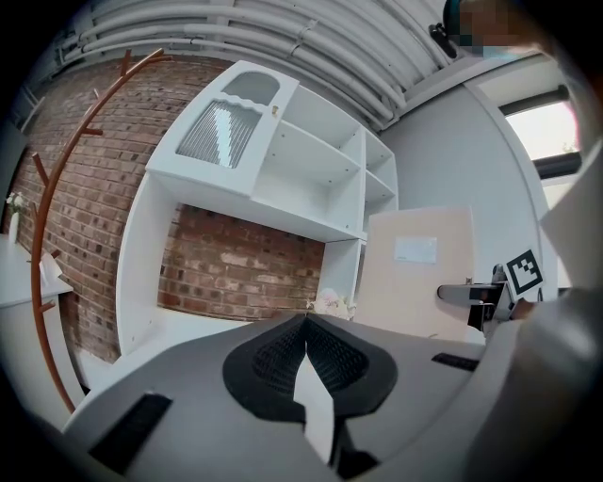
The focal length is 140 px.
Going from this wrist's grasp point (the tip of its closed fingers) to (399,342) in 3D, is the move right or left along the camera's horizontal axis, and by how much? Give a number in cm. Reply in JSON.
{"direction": "right", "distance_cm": 4.2}

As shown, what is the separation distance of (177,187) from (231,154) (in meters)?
0.189

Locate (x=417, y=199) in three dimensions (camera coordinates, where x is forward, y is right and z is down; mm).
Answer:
(859, 836, -319)

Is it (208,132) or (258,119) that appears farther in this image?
(258,119)

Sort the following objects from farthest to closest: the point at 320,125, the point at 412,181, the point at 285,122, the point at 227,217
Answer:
the point at 412,181 > the point at 320,125 > the point at 227,217 > the point at 285,122

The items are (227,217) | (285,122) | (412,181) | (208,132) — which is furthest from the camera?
(412,181)

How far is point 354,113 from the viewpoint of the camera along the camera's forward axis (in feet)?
3.647

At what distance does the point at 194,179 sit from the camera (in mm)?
277

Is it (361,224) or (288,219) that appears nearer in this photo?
(288,219)

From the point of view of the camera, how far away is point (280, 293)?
67.9 cm

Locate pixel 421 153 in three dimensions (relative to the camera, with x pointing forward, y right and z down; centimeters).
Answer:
(83.3, 93.8, -70.8)

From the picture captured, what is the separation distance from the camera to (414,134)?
2.888 feet

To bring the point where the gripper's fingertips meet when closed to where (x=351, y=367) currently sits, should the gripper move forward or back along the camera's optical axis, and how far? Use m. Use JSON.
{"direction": "back", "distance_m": 0.052}

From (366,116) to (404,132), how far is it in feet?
1.590

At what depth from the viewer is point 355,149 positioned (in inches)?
24.46

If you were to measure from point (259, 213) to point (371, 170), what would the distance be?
0.827 m

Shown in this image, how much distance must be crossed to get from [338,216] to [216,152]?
531 millimetres

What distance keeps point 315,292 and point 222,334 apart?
74.6 centimetres

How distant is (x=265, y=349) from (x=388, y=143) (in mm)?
1740

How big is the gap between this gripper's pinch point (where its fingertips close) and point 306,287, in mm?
666

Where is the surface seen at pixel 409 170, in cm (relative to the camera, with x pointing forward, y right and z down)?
(93.2, 85.8, -58.4)

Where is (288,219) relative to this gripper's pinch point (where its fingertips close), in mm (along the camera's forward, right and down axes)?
(360, -58, -129)

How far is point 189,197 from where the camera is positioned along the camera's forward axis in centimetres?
38.9

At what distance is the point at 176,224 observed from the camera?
0.487 m

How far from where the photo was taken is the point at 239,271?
60.2 centimetres

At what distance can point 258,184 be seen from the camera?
59.6 cm

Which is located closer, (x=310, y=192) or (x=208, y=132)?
(x=208, y=132)
